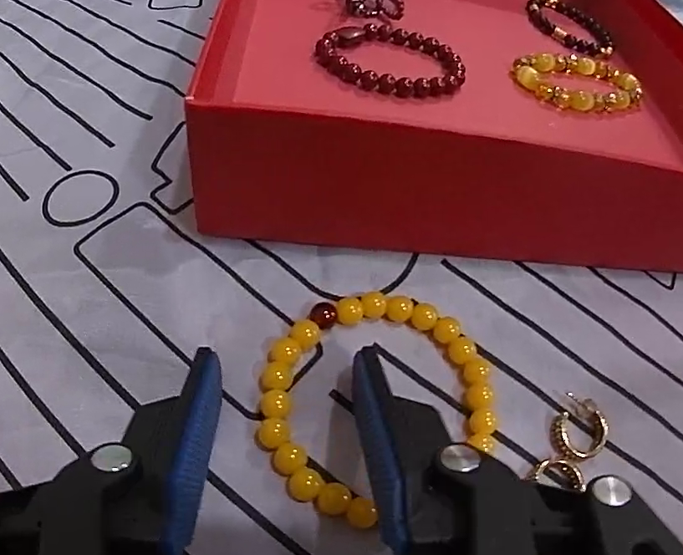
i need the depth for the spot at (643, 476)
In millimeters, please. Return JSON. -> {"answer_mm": 127}
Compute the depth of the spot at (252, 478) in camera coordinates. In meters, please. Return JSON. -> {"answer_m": 0.113}
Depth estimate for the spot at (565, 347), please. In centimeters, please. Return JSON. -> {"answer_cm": 14.8}
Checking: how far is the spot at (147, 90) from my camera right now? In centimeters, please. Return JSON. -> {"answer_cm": 18.5}
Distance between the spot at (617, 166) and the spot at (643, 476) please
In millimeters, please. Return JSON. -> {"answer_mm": 90}
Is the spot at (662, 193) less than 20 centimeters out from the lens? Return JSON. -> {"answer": true}
